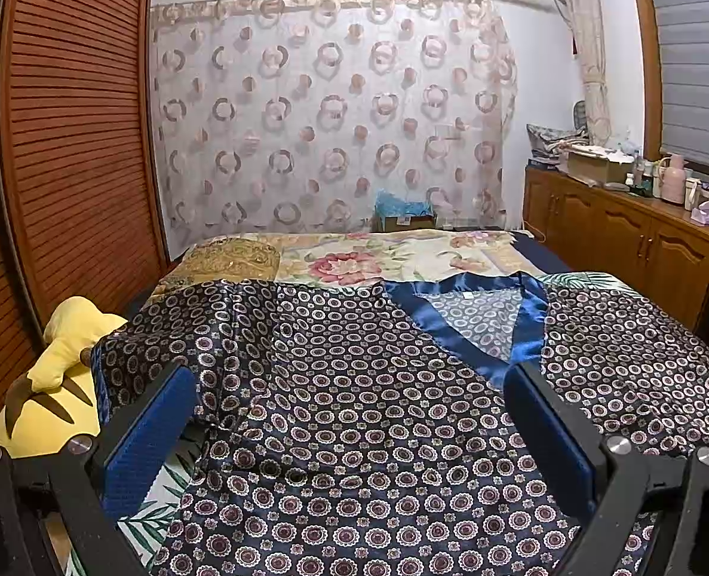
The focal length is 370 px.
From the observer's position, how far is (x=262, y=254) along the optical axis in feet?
1.660

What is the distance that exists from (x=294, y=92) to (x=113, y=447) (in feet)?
7.075

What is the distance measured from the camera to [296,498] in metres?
0.207

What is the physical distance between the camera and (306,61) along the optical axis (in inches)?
71.13

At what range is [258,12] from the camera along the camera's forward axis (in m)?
1.639

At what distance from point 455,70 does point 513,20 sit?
0.585 metres

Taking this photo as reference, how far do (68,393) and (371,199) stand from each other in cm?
195.6

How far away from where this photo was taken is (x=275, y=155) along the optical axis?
201.1cm

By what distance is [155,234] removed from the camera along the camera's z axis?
46.41 inches

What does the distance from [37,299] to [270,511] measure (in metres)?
0.765

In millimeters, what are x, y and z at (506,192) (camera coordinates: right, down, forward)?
(990, -613, 2211)

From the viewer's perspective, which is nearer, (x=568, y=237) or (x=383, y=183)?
(x=568, y=237)

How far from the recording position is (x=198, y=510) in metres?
0.188

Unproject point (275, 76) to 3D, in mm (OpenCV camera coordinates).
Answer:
(-445, -1192, 1823)

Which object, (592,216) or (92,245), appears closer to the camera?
(92,245)

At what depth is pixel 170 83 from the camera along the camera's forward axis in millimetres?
1753
